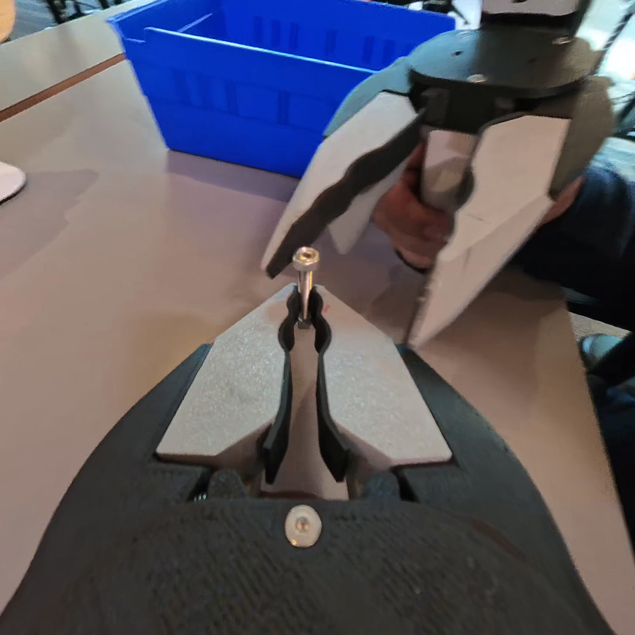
Assess if the spot at pixel 112,63 is at a larger distance from the camera than the spot at pixel 313,79.
Yep.
how far away is the spot at pixel 356,351 from the camera in this shot
The depth is 93mm.
By how much does the camera's distance to the spot at pixel 628,83 exceed its distance to the spot at pixel 3,535?
I'd say 2741mm.
Distance from camera to the spot at pixel 604,73: does it exceed 5000mm?
Nope.
How far does the spot at pixel 604,73 sit from the spot at pixel 3,535?
Best guess: 4726mm.
Depth reading at the spot at pixel 323,25?
Around 357mm.
